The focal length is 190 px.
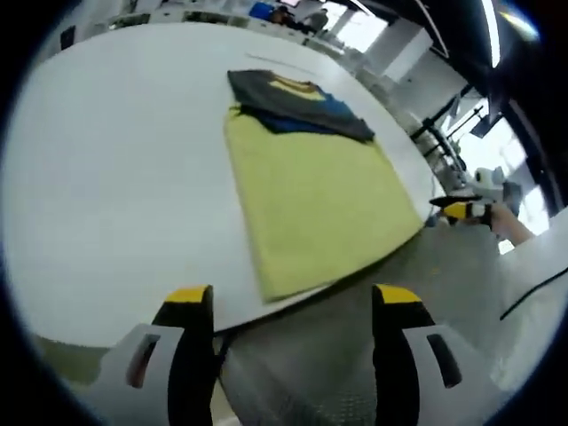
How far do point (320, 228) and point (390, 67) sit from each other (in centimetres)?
457.7

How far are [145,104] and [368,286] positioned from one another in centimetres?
40.1

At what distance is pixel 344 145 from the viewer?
1.054 ft

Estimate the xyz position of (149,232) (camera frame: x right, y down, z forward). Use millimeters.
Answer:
(-116, 20, 121)

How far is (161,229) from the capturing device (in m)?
0.128

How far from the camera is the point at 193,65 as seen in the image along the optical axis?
0.267m

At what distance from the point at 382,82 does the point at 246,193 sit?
169.54 inches

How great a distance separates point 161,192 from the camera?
0.141m

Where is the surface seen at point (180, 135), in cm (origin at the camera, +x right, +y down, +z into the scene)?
(-12.8, -8.4, 17.8)

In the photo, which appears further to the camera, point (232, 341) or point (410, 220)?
point (410, 220)

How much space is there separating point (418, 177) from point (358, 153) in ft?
1.024

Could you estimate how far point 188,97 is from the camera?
21.4 centimetres

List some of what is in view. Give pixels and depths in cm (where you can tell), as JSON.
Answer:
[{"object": "white table", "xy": [106, 177]}, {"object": "yellow template", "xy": [315, 200], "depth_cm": 21.9}, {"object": "folded garment", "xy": [297, 102], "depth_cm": 32.9}]

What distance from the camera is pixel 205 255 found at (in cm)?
13.7

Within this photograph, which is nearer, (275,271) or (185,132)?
(275,271)

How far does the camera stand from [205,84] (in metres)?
0.246

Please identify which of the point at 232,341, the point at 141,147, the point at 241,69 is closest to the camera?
the point at 232,341

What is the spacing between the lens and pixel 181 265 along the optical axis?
12.4 centimetres
